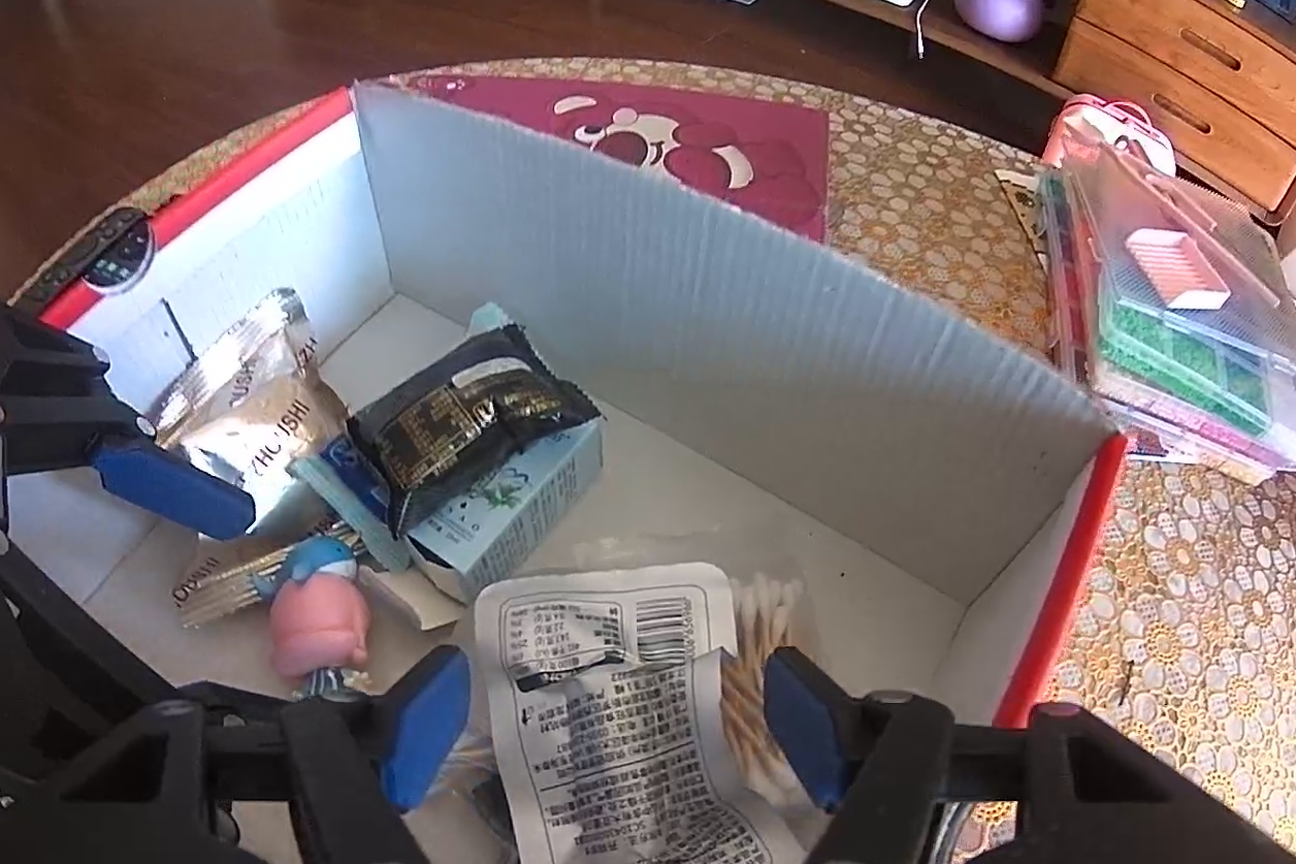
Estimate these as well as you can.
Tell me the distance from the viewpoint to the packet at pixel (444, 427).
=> It's about 219 millimetres away.
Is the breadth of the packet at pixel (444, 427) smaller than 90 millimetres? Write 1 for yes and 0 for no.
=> 1
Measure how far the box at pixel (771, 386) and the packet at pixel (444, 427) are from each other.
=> approx 101 millimetres
